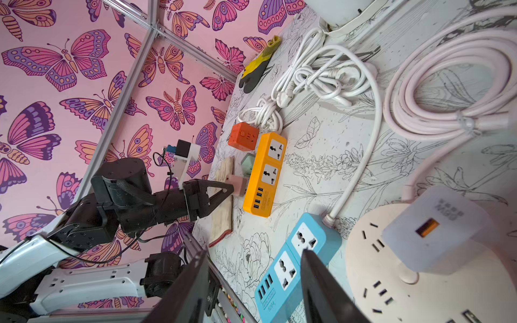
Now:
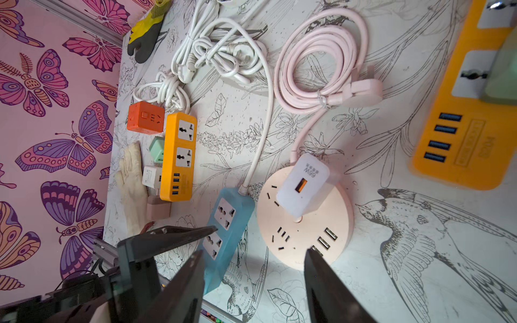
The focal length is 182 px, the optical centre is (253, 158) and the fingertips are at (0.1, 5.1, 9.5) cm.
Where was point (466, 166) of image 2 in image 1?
out of view
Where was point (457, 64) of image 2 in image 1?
out of view
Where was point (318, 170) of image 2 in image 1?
[462, 211]
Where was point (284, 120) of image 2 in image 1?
[395, 147]
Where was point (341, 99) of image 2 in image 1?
[505, 122]
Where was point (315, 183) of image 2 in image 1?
[456, 230]
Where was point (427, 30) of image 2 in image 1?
out of view
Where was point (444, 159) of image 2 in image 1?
out of view
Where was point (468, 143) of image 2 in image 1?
out of view
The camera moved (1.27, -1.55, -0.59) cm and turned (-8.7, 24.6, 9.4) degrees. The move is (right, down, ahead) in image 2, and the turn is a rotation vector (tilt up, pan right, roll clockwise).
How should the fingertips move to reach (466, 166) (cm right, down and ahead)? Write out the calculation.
Match in image 1: out of view, so can't triangulate
Depth ≈ 13.6 cm
Right of the camera = (x - centre x) · depth / focal length = (466 - 253) · 13.6 / 182 = 15.9 cm
Down from the camera = (y - centre y) · depth / focal length = (166 - 158) · 13.6 / 182 = 0.6 cm
From the fingertips = (right, down, depth) - fingertips = (15.9, 0.6, 13.6) - (0.1, 5.1, 9.5) = (15.8, -4.5, 4.1) cm
Between the fingers? no
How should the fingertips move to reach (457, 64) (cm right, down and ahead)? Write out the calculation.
Match in image 1: out of view, so can't triangulate
Depth ≈ 14.4 cm
Right of the camera ≈ 16.2 cm
Down from the camera ≈ -6.9 cm
From the fingertips = (right, down, depth) - fingertips = (16.2, -6.9, 14.4) - (0.1, 5.1, 9.5) = (16.1, -12.0, 4.9) cm
Between the fingers? no
